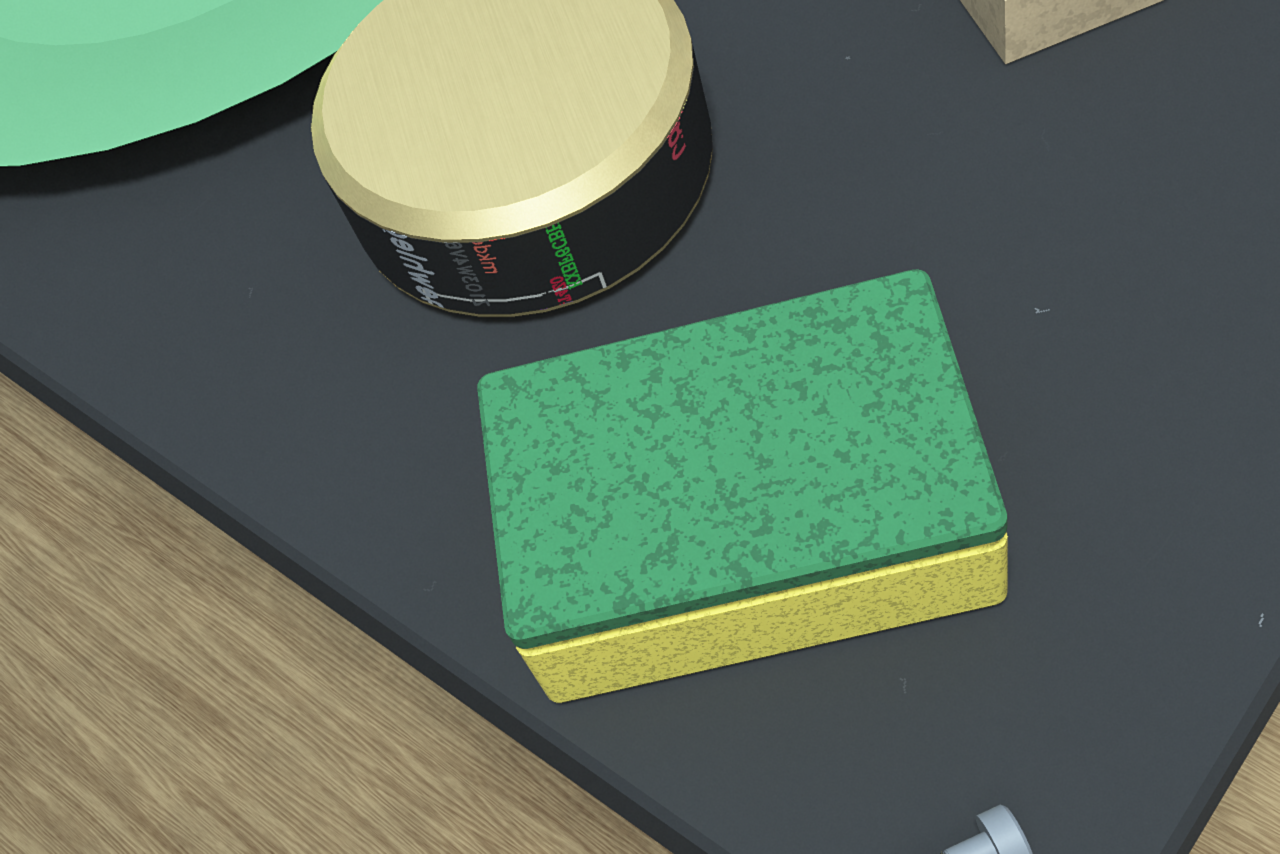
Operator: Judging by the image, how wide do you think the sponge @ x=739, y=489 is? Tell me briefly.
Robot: The sponge @ x=739, y=489 measures 8.7 cm across.
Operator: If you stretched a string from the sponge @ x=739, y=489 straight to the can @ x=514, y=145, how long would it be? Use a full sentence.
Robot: The straight-line distance between the sponge @ x=739, y=489 and the can @ x=514, y=145 is 9.5 cm.
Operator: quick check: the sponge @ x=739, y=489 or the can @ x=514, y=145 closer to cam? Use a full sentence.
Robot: From the camera's viewpoint, the closer of the sponge @ x=739, y=489 and the can @ x=514, y=145 is the sponge.
